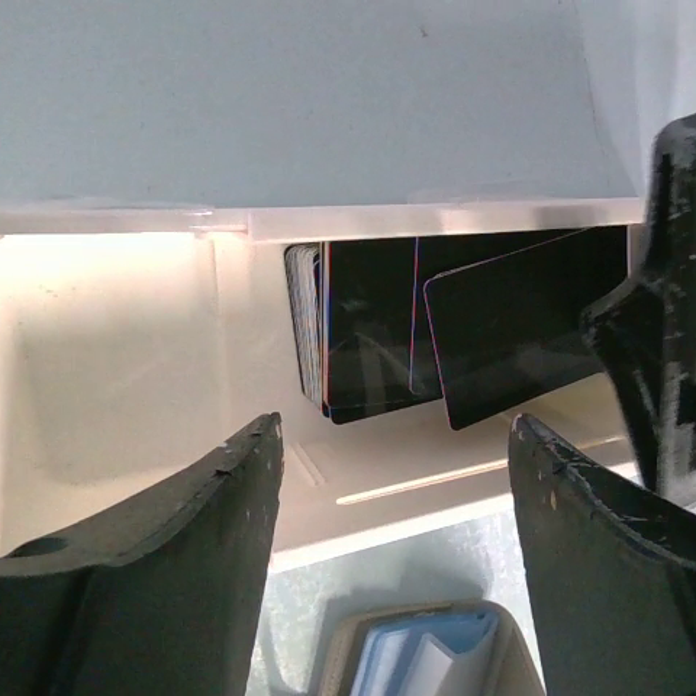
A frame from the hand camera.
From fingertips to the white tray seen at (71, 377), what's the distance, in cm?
10.7

